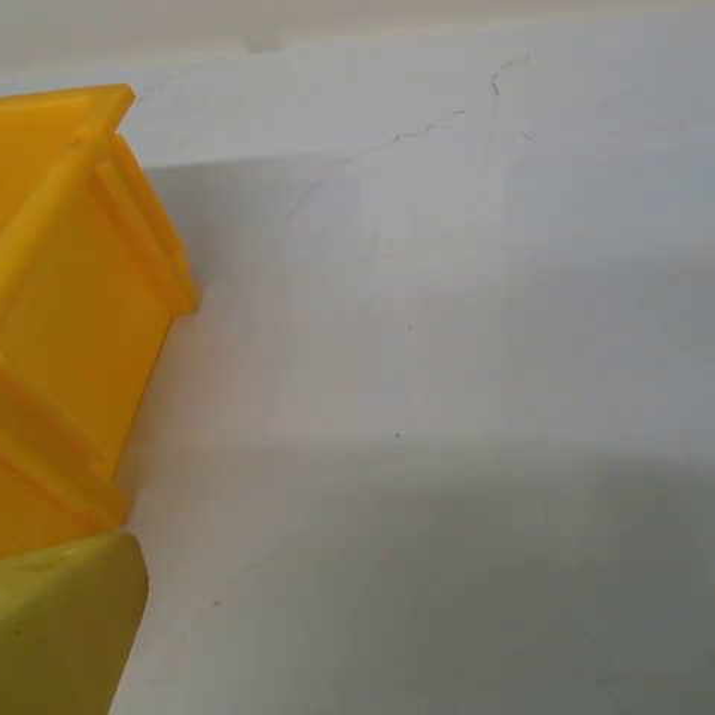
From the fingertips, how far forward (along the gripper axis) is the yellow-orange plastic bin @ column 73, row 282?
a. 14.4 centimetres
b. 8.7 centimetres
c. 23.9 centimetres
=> b
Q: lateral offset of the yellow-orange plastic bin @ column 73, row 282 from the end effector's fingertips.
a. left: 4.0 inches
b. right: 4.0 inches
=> a
